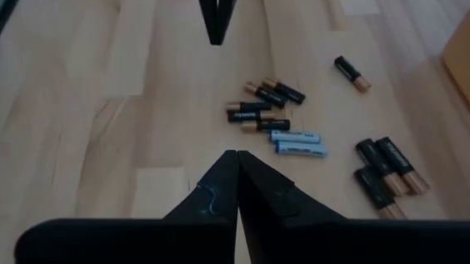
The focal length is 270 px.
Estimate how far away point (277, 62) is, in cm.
29.0
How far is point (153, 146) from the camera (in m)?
0.250
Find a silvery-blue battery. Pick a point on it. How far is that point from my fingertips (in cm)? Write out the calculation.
Where the fingertips would meet: at (234, 162), depth ≈ 10.9 cm
Silvery-blue battery: at (286, 147), depth ≈ 23.2 cm
Ahead = object depth - fingertip depth = 23.2 - 10.9 = 12.3 cm
Right of the fingertips ≈ 5.6 cm
Down from the fingertips ≈ 0.8 cm
Straight-line distance = √(ahead² + right² + down²) = √(12.3² + 5.6² + 0.8²) = 13.5 cm
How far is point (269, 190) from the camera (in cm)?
7.1
